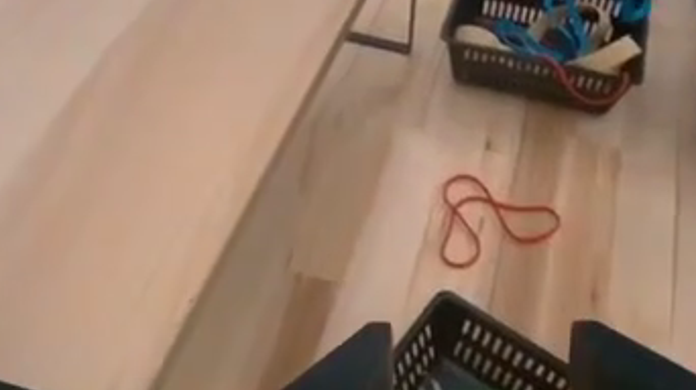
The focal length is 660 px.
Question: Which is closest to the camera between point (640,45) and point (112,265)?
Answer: Point (112,265).

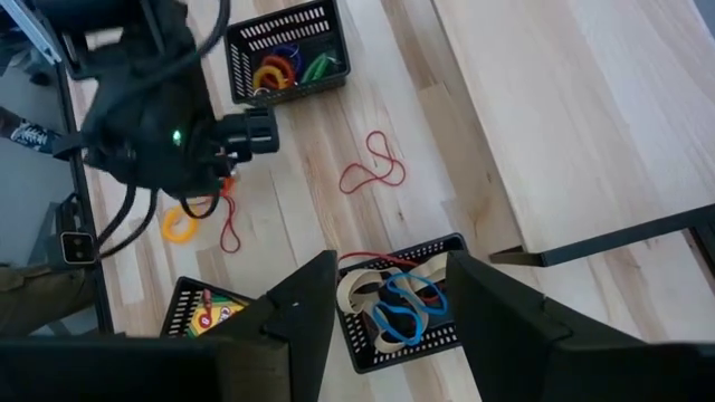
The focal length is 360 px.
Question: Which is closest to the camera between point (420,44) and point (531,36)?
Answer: Point (531,36).

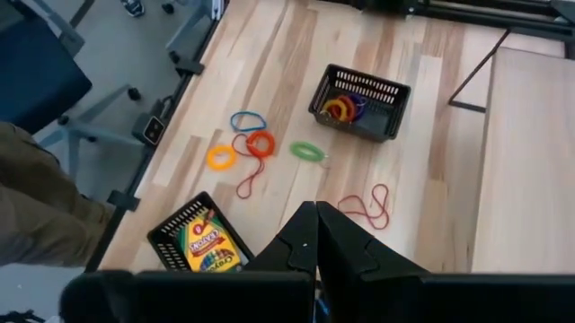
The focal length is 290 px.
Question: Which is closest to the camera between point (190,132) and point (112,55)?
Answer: Point (190,132).

